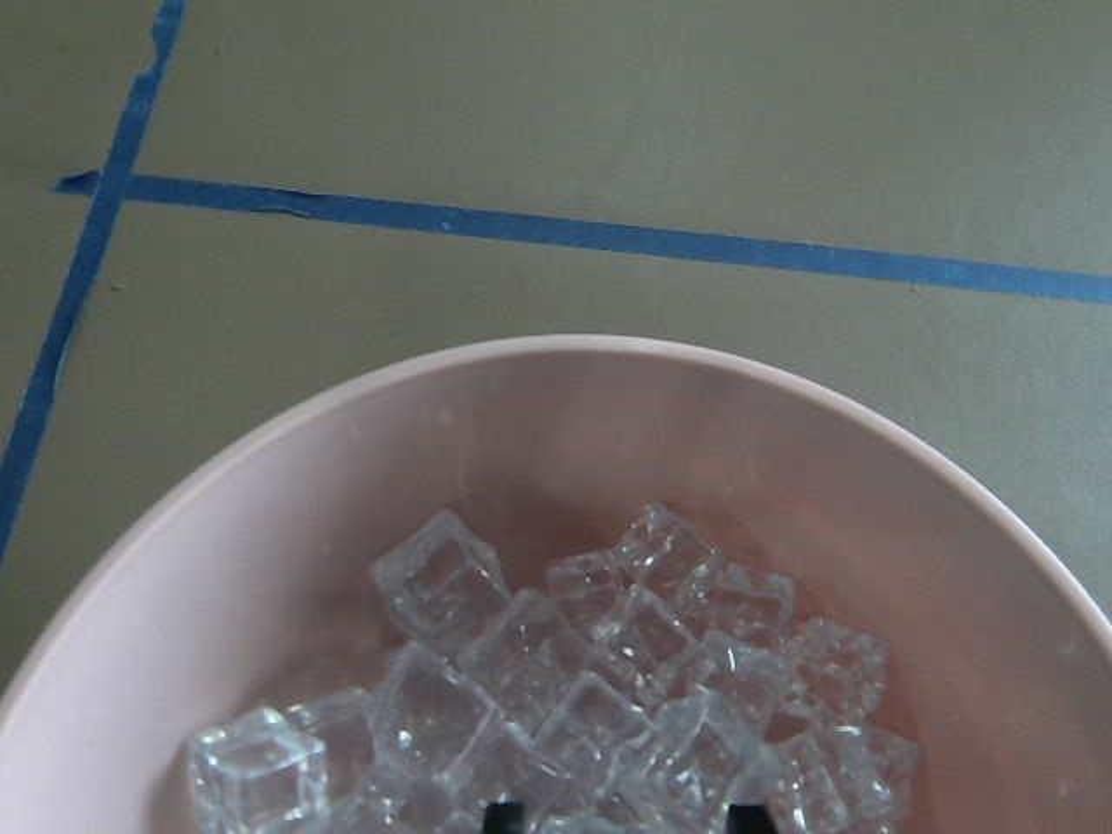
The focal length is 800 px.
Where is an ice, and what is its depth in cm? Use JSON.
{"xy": [442, 582], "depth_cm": 19.0}
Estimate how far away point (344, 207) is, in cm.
26.8
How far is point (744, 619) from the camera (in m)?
0.192
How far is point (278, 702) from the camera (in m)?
0.186
